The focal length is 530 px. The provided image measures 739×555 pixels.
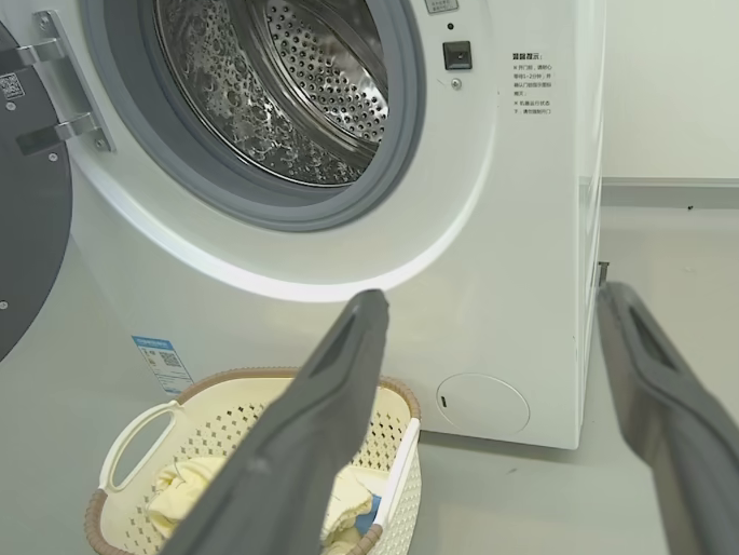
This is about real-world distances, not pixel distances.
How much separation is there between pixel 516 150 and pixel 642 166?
0.699 meters

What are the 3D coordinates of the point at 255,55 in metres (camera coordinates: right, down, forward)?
(-0.157, -0.308, 0.771)

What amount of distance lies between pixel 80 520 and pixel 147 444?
18.8cm

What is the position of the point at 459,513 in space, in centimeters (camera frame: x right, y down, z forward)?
(9.8, 25.7, 59.7)

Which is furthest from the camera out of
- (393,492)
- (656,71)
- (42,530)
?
(656,71)

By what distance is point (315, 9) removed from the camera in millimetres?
737

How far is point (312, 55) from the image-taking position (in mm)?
771

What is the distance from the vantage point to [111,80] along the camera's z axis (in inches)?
21.65

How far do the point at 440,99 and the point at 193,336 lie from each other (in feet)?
1.473

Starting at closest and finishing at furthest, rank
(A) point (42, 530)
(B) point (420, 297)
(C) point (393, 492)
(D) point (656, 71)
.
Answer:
(C) point (393, 492)
(B) point (420, 297)
(A) point (42, 530)
(D) point (656, 71)

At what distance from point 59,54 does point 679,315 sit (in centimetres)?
82.5

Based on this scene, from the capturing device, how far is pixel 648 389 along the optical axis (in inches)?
3.06

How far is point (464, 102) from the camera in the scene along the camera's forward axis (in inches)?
16.26

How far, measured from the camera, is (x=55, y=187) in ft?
1.887

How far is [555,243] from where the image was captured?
17.14 inches

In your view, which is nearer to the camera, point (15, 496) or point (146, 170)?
point (146, 170)

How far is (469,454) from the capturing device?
0.653m

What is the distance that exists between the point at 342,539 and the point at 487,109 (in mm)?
385

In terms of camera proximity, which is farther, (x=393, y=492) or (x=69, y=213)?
(x=69, y=213)

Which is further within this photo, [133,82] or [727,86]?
[727,86]

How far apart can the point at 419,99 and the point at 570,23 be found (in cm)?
13.9

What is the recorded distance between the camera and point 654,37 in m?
0.821

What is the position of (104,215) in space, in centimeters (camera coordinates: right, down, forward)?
(-28.1, -6.9, 64.9)
